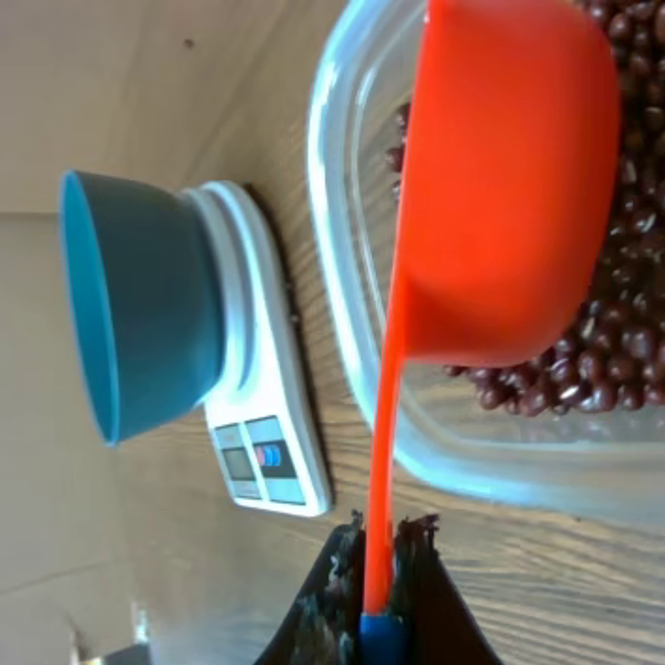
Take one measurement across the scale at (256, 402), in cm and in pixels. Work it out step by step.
True size ≈ 21.2 cm
Edges: (210, 182), (280, 511)
Size in pixels = √((280 - 210)² + (511 - 182)²) = 336 px
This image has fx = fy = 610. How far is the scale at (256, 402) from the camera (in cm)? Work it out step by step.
Depth = focal length · true size / size in pixels = 610 · 21.2 / 336 = 38.5 cm
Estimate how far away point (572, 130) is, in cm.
9.0
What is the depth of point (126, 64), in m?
0.633
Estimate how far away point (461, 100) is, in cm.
8.6
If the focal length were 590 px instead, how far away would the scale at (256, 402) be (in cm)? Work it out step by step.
Depth = focal length · true size / size in pixels = 590 · 21.2 / 336 = 37.2 cm
